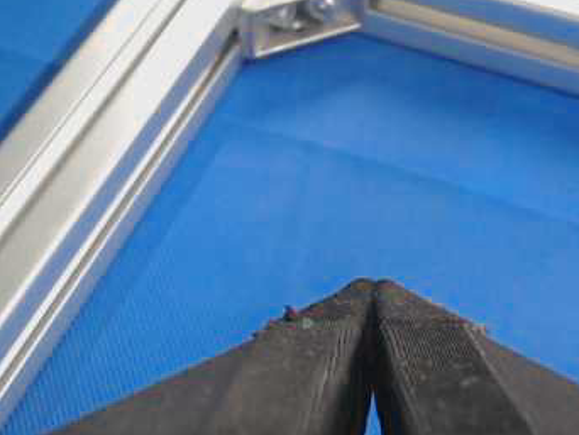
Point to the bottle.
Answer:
This image doesn't seem to have a bottle in it.
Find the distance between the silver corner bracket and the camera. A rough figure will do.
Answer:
Approx. 33 cm.
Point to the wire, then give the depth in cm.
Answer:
I can't spot any wire.
